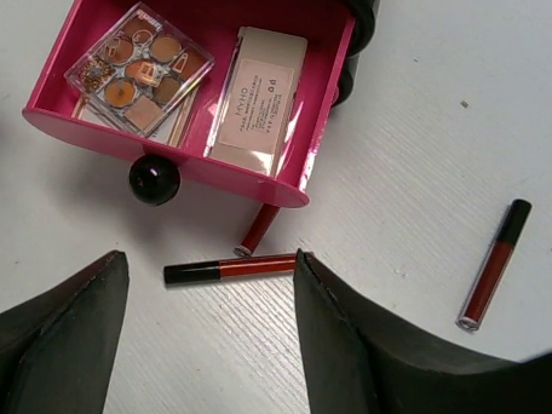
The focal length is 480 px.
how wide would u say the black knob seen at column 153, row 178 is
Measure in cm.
about 3.0 cm
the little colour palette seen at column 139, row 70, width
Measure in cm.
about 7.3 cm
